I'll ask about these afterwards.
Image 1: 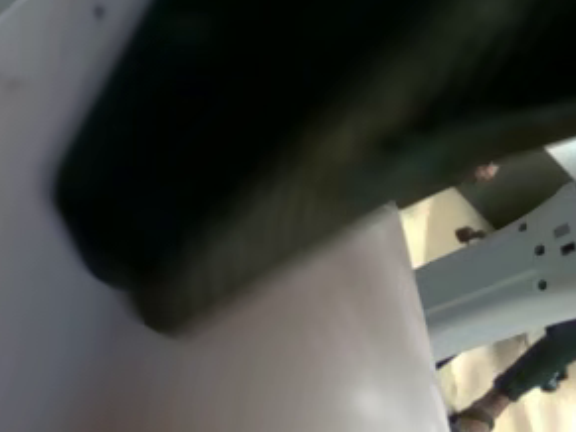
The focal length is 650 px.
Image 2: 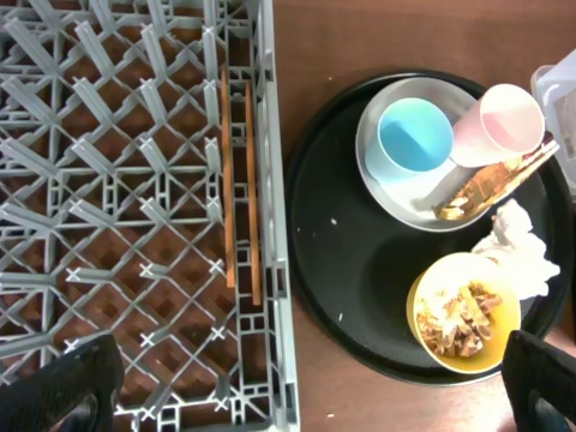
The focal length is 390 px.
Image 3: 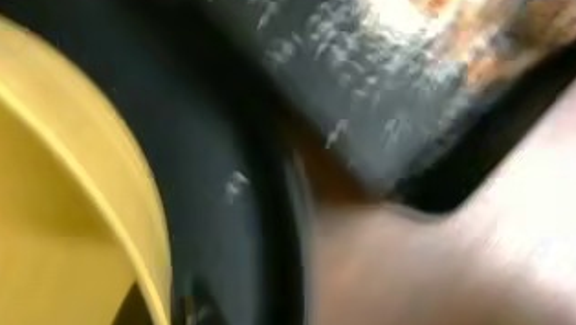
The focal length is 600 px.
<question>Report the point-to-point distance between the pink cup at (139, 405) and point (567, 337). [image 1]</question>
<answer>about 91.5 inches</answer>
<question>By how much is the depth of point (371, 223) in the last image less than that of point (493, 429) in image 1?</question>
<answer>72.6 inches</answer>
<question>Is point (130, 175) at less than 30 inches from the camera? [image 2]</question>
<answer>yes</answer>
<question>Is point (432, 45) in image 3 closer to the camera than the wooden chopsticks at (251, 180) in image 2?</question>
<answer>yes</answer>
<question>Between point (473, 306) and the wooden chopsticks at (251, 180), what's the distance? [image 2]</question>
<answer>about 10.7 inches</answer>
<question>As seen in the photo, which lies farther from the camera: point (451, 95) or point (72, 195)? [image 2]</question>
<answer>point (451, 95)</answer>
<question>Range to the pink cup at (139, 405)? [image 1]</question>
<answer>about 2.5 inches</answer>
